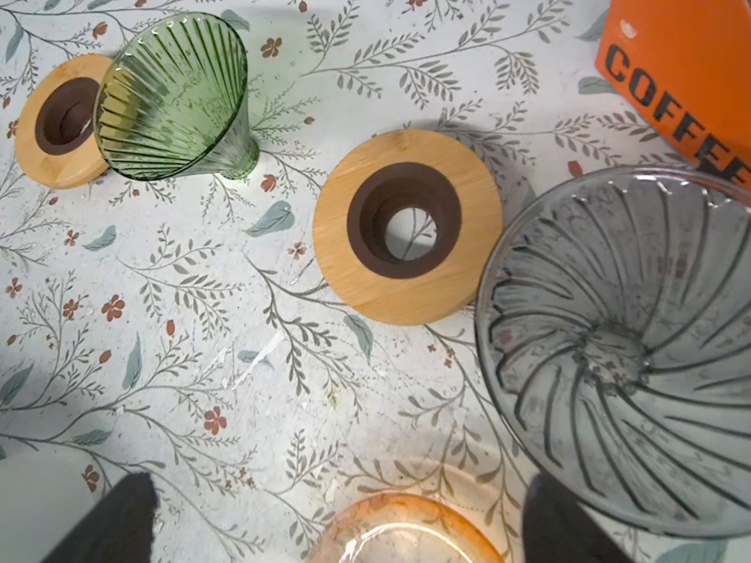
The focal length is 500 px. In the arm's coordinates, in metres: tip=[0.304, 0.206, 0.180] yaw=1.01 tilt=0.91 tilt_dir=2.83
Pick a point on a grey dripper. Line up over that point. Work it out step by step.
Grey dripper: pixel (670, 351)
Spot straight below the gripper: (441, 467)
Offset right in the image ≈ 0.103 m
Offset up in the image ≈ 0.042 m
Image right, in the arm's axes = (cos(yaw), sin(yaw)) = (cos(1.01), sin(1.01)) = (0.532, 0.847)
Image up, in the arm's axes = (-sin(yaw), cos(yaw)) = (-0.847, 0.532)
Move = offset right × image right + offset up × image up = 0.103 × (0.532, 0.847) + 0.042 × (-0.847, 0.532) = (0.019, 0.110) m
Goal = tip + move = (0.304, 0.206) + (0.019, 0.110) = (0.323, 0.316) m
Distance to move = √(0.019² + 0.110²) = 0.112 m
Lined up before moving (within 0.02 m)? 0.112 ≥ 0.02, so no
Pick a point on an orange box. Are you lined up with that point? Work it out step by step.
Orange box: pixel (678, 34)
Spot straight below the gripper: (441, 467)
Offset right in the image ≈ 0.120 m
Offset up in the image ≈ 0.155 m
Image right, in the arm's axes = (cos(yaw), sin(yaw)) = (cos(1.01), sin(1.01)) = (0.532, 0.847)
Image up, in the arm's axes = (-sin(yaw), cos(yaw)) = (-0.847, 0.532)
Move = offset right × image right + offset up × image up = 0.120 × (0.532, 0.847) + 0.155 × (-0.847, 0.532) = (-0.067, 0.184) m
Goal = tip + move = (0.304, 0.206) + (-0.067, 0.184) = (0.237, 0.390) m
Distance to move = √((-0.067)² + 0.184²) = 0.196 m
Lined up (within 0.02 m)? 0.196 ≥ 0.02, so no
